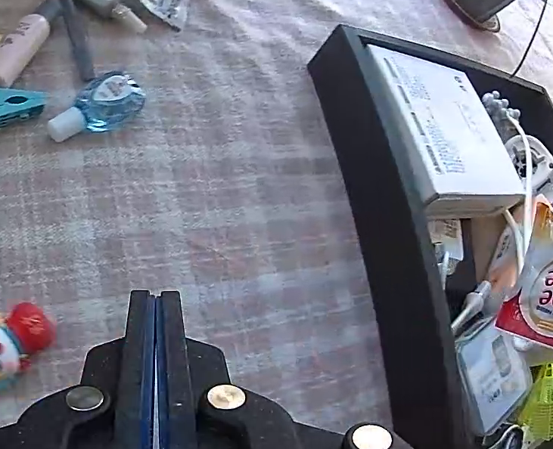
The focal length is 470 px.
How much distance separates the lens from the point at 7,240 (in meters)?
0.19

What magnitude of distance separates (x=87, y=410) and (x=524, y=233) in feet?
1.07

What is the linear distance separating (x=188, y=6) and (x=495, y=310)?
0.31m

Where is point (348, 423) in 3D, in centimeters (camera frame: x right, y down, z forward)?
(4.6, 11.3, 24.9)

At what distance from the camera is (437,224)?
316mm

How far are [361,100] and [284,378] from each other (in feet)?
0.57

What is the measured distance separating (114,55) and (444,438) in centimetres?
29.7

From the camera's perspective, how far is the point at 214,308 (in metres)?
0.23

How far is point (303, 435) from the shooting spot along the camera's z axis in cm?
7.7

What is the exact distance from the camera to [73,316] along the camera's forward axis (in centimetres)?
19.7

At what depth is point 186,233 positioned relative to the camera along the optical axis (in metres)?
0.24

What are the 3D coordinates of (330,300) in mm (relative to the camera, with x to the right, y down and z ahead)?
(32, 44, 270)

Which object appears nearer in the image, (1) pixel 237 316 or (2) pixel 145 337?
(2) pixel 145 337

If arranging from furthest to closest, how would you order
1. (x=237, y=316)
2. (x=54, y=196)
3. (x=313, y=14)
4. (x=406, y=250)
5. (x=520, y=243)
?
(x=313, y=14) → (x=520, y=243) → (x=406, y=250) → (x=237, y=316) → (x=54, y=196)

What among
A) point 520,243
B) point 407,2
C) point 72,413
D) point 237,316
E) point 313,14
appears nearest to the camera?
point 72,413

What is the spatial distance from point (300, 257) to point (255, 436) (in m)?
0.20

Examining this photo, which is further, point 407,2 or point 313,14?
point 407,2

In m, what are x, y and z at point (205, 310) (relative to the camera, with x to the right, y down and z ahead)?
(-0.035, 0.043, 0.230)

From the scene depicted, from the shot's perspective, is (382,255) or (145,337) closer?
(145,337)

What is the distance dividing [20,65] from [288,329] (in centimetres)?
20.6

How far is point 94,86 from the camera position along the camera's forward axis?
226 mm

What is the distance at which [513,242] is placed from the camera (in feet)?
1.10

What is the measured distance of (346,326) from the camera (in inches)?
10.62
